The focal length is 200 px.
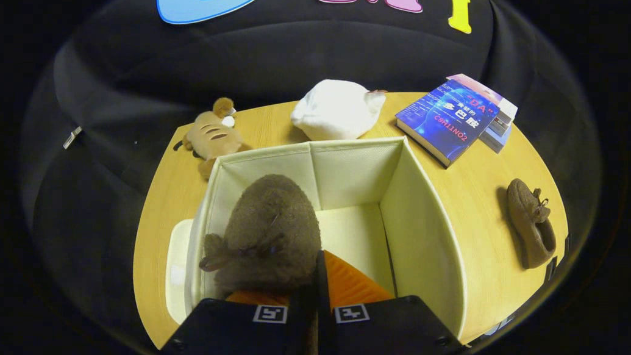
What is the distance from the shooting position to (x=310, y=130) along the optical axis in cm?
35.4

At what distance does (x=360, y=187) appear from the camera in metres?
0.259

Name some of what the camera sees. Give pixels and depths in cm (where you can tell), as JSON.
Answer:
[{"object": "cream lid", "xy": [179, 269], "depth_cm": 26.9}, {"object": "striped plush cat", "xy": [213, 136], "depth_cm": 38.5}, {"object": "brown suede shoe", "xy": [272, 232]}, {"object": "white plush toy", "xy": [338, 109], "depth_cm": 31.6}, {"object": "cream fabric storage box", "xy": [431, 232], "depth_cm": 14.6}]

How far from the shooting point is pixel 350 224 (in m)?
0.292

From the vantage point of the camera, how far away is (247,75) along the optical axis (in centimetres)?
46.9

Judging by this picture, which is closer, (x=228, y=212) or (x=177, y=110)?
(x=228, y=212)

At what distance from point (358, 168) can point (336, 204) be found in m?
0.092

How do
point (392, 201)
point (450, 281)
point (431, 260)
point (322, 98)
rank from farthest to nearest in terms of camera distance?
point (322, 98) > point (392, 201) > point (431, 260) > point (450, 281)

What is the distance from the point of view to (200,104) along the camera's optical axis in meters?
0.527

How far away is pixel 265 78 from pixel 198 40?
0.245 metres

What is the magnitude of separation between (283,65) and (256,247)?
0.538 m

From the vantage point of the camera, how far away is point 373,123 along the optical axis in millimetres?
369

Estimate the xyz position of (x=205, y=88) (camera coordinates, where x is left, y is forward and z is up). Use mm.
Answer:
(330, 476, 304)

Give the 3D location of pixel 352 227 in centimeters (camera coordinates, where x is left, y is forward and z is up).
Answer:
(-5.5, 28.9, -8.6)

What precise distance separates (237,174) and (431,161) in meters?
0.363

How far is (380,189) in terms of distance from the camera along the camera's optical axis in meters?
0.264

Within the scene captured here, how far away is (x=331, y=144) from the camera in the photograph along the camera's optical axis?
192mm

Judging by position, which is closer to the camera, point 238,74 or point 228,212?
point 228,212
